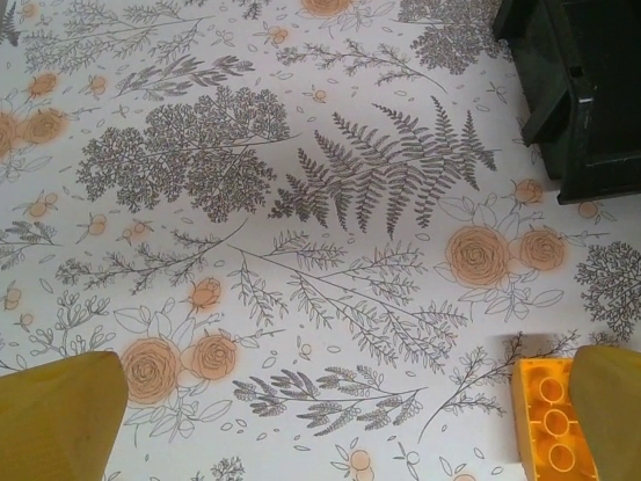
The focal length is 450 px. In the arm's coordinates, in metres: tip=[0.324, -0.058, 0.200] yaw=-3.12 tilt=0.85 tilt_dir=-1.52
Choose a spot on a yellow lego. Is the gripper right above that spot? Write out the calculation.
Yellow lego: at (553, 449)
Going straight down, the gripper lands at: (360, 384)
Gap right in the image ≈ 0.099 m
Gap up in the image ≈ -0.034 m
Image right, in the arm's axes = (cos(yaw), sin(yaw)) = (cos(-3.12), sin(-3.12)) = (-1.000, -0.022)
Image up, in the arm's axes = (-sin(yaw), cos(yaw)) = (0.022, -1.000)
Move = gap right · image right + gap up · image up = 0.099 · (-1.000, -0.022) + (-0.034) · (0.022, -1.000) = (-0.100, 0.032) m
Goal = tip + move = (0.324, -0.058) + (-0.100, 0.032) = (0.224, -0.026) m
Distance to move = √((-0.100)² + 0.032²) = 0.105 m
Lined up (within 0.02 m)? 0.105 ≥ 0.02, so no
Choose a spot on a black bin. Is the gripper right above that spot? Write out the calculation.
Black bin: at (603, 16)
Going straight down, the gripper lands at: (360, 384)
Gap right in the image ≈ 0.195 m
Gap up in the image ≈ 0.256 m
Image right, in the arm's axes = (cos(yaw), sin(yaw)) = (cos(-3.12), sin(-3.12)) = (-1.000, -0.022)
Image up, in the arm's axes = (-sin(yaw), cos(yaw)) = (0.022, -1.000)
Move = gap right · image right + gap up · image up = 0.195 · (-1.000, -0.022) + 0.256 · (0.022, -1.000) = (-0.189, -0.260) m
Goal = tip + move = (0.324, -0.058) + (-0.189, -0.260) = (0.135, -0.318) m
Distance to move = √((-0.189)² + (-0.260)²) = 0.321 m
Lined up (within 0.02 m)? 0.321 ≥ 0.02, so no
